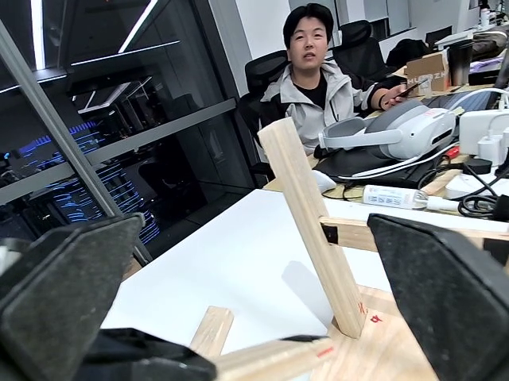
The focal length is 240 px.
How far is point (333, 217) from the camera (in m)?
0.220
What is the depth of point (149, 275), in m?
0.494
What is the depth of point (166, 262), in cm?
51.6
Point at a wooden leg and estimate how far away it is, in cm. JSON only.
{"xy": [280, 139], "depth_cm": 20.1}
